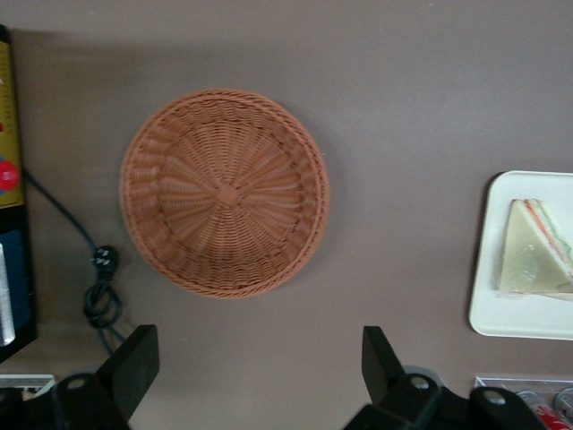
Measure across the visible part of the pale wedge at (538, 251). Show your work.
Real size ≈ 14.6 cm
Edge pixels: (535, 294), (542, 202)
Size in pixels = √((542 − 535)² + (294 − 202)²) = 92 px
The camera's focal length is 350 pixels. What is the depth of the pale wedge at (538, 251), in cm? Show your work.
Distance = focal length × real size / size in pixels = 350 × 14.6 / 92 = 55.5 cm
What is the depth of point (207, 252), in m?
0.541
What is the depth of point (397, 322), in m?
0.568
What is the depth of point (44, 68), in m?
0.509
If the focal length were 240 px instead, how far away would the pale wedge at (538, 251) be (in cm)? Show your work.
Distance = focal length × real size / size in pixels = 240 × 14.6 / 92 = 38.1 cm
